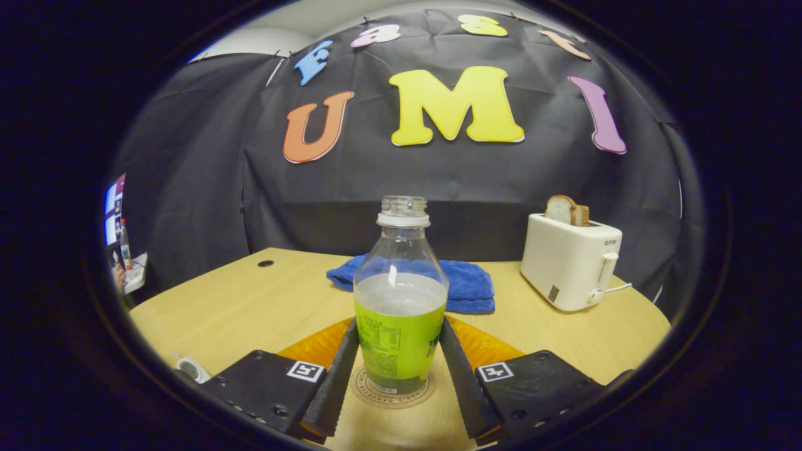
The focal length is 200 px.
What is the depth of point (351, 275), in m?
0.351
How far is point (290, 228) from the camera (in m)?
0.715
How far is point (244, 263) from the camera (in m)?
0.505
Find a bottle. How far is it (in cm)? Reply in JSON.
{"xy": [399, 277], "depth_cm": 10.7}
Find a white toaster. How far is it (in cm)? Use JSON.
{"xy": [569, 251], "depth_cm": 23.8}
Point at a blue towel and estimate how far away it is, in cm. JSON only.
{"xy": [472, 293], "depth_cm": 31.0}
